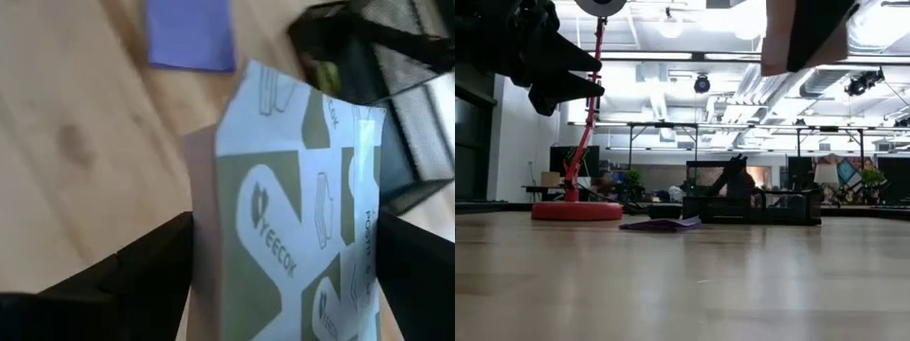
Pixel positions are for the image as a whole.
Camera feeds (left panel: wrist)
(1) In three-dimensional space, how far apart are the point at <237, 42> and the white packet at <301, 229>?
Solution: approx. 25.9 centimeters
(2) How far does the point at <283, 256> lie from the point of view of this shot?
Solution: approx. 7.8 centimeters
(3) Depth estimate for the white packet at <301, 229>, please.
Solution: approx. 8.0 centimeters
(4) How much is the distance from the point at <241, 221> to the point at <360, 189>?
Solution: approx. 3.7 centimeters
